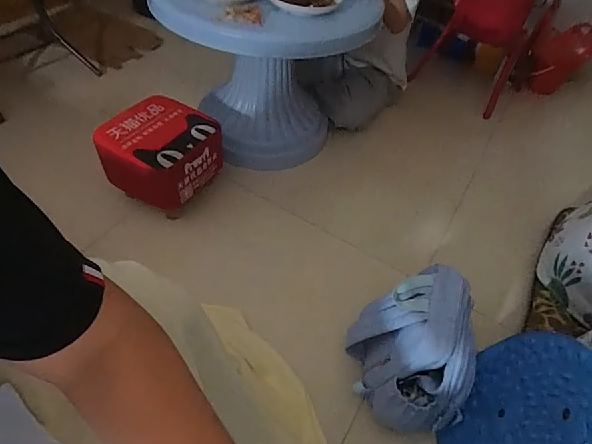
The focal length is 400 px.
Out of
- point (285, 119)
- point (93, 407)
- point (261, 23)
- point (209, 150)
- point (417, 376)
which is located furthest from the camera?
point (285, 119)

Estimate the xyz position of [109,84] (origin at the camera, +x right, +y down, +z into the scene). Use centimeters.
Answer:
(-80.1, -59.2, 171.5)

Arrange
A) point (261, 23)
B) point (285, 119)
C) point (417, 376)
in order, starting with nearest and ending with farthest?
1. point (417, 376)
2. point (261, 23)
3. point (285, 119)

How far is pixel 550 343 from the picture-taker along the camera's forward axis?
0.714m

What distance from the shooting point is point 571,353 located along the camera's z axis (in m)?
0.662

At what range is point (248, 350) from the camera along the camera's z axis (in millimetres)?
911

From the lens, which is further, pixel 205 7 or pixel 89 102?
pixel 89 102

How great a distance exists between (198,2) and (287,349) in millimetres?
989

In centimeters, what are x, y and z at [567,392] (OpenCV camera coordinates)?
(43.0, 27.0, 63.3)

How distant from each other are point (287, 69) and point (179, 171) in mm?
412

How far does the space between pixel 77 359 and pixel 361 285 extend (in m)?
0.925

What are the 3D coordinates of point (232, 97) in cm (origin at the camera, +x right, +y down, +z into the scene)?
(-20.8, -40.8, 130.2)

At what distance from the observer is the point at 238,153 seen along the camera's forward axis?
1.312 meters

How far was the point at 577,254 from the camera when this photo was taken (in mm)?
974

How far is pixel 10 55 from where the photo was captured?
5.557ft

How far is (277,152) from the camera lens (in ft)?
4.256

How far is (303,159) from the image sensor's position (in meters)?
1.319

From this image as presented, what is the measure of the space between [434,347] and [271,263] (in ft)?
2.228

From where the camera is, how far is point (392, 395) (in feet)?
2.492

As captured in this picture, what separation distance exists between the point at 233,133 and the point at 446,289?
852 mm

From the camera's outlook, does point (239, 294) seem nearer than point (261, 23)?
No

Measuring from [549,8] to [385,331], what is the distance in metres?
2.016

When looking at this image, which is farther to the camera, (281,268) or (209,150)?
(281,268)
